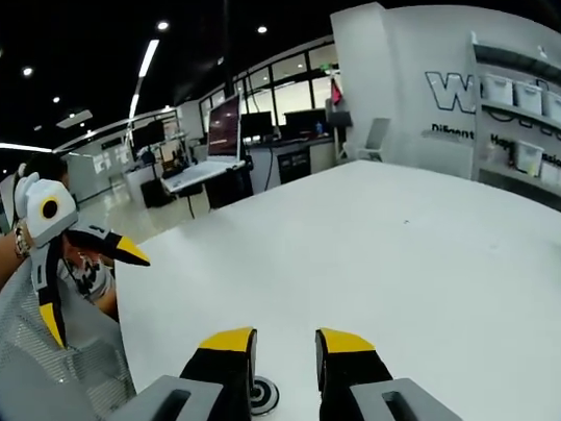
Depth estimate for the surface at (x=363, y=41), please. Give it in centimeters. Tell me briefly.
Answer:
From where the picture was taken, the surface at (x=363, y=41) is about 185.8 cm away.
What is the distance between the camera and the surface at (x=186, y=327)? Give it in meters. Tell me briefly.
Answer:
The surface at (x=186, y=327) is at a depth of 0.257 m.
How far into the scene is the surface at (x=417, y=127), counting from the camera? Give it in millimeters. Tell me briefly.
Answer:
From where the picture was taken, the surface at (x=417, y=127) is about 1852 mm away.
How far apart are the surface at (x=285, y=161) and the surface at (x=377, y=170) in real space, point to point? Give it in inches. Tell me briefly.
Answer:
The estimated distance from the surface at (x=377, y=170) to the surface at (x=285, y=161) is 55.3 in.
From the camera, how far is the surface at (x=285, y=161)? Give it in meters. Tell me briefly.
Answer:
The camera sees the surface at (x=285, y=161) at a depth of 2.231 m.
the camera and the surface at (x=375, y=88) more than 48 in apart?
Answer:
Yes
